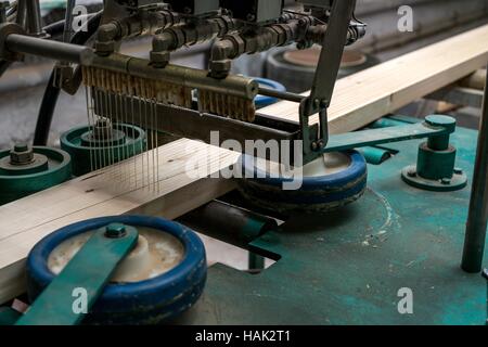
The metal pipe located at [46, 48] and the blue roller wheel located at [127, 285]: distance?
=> Approximately 31 centimeters.
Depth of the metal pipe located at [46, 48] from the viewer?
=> Approximately 122 centimeters.
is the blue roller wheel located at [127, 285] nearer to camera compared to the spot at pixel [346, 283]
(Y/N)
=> Y.
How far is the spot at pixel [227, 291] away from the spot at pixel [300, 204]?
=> Approximately 21 centimeters.
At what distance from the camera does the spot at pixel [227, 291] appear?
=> Approximately 131 centimeters.
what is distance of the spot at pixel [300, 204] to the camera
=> Approximately 146 centimeters.
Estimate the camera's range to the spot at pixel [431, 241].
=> Approximately 147 centimeters.
